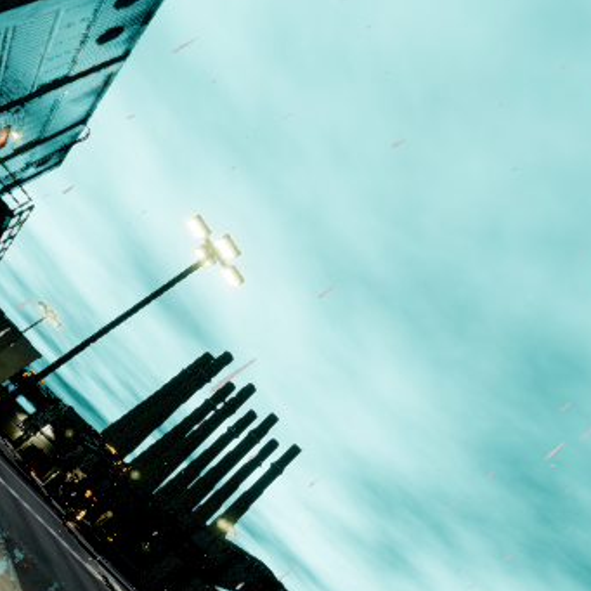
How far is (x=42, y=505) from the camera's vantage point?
59.3 metres

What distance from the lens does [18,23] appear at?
1700cm

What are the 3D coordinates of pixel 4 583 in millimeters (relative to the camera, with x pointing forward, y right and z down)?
(14889, -7444, 7554)

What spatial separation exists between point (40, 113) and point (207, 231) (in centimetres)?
1437

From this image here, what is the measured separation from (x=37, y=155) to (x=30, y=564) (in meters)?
21.8

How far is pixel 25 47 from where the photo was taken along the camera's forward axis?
1882 centimetres

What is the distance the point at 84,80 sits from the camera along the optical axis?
2463 cm

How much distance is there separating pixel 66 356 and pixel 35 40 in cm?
1024

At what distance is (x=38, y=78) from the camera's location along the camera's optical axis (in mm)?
22128

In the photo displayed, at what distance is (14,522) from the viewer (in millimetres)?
29468

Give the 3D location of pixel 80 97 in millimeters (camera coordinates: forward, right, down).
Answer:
(27716, -9664, -8972)

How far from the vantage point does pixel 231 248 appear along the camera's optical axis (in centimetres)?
1662

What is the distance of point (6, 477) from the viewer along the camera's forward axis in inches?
1929

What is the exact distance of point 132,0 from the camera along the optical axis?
20.0 meters

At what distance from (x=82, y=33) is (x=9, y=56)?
2975 mm

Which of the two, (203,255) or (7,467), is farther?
(7,467)

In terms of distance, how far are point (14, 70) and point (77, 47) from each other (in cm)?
267

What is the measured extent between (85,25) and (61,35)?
90 cm

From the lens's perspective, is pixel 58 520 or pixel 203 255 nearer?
pixel 203 255

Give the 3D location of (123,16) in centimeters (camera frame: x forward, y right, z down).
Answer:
(2105, -581, -967)
